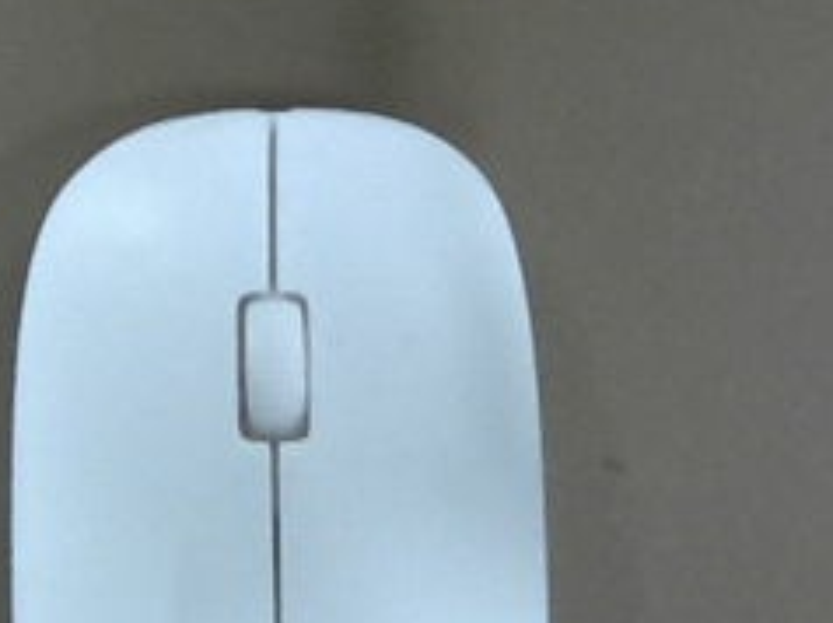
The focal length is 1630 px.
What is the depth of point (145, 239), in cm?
17.8
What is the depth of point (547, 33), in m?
0.190
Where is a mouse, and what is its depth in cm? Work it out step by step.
Position in the image: (274, 467)
Edges: (12, 549), (544, 549)
Span in the image = 544 - 12 = 532 px
Actual span ~ 5.8 cm
Depth = focal length * actual span / span in the image = 1630 * 5.8 / 532 = 17.8 cm
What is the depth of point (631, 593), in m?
0.195
